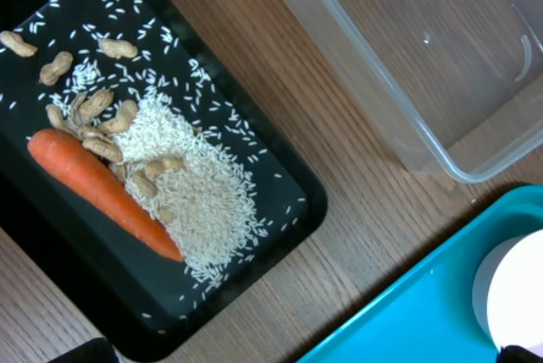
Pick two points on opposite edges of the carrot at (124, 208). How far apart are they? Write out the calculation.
Actual size ≈ 13.2 cm
Endpoints: (36, 134), (182, 256)
Apparent size = √((182 - 36)² + (256 - 134)²) = 190 px
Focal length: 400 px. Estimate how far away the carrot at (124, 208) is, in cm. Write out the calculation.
Depth = focal length × actual size / apparent size = 400 × 13.2 / 190 = 27.8 cm
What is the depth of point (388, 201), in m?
0.33
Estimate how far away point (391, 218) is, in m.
0.33
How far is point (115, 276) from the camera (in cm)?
31.0
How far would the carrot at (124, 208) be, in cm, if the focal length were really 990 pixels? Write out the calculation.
Depth = focal length × actual size / apparent size = 990 × 13.2 / 190 = 68.8 cm
